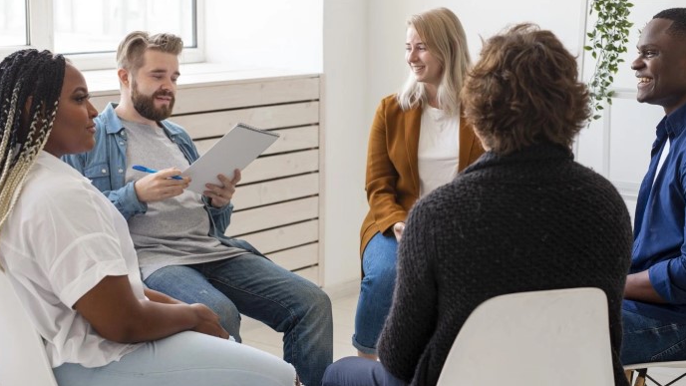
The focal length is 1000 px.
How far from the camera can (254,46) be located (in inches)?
171

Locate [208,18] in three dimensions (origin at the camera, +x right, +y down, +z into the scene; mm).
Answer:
(-596, -775, 4454)

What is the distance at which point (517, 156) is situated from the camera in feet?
5.49

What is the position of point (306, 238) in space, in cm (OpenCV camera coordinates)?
(-15, 19, 423)

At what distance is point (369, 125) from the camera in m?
4.47

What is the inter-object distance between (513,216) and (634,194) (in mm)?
2164

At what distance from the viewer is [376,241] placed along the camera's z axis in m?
3.00

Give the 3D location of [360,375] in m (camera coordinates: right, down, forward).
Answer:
(0.04, 0.37, 2.01)

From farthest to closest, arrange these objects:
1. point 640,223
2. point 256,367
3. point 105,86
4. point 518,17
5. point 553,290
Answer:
point 518,17 > point 105,86 > point 640,223 > point 256,367 > point 553,290

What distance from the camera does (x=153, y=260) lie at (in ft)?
8.75

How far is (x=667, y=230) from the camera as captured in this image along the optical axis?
2388 millimetres

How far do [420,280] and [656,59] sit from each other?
3.90ft

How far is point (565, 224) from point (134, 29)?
300 centimetres

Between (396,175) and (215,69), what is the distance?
132cm

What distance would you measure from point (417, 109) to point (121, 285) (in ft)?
4.77

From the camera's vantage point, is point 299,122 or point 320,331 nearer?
point 320,331

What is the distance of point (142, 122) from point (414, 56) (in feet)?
2.79

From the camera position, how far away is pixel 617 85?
3.80 metres

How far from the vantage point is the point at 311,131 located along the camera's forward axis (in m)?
4.16

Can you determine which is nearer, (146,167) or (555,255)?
(555,255)

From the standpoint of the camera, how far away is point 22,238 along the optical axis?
183 centimetres

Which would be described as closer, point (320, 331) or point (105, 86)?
point (320, 331)

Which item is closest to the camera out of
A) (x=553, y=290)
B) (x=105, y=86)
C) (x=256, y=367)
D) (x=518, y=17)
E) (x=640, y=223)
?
(x=553, y=290)
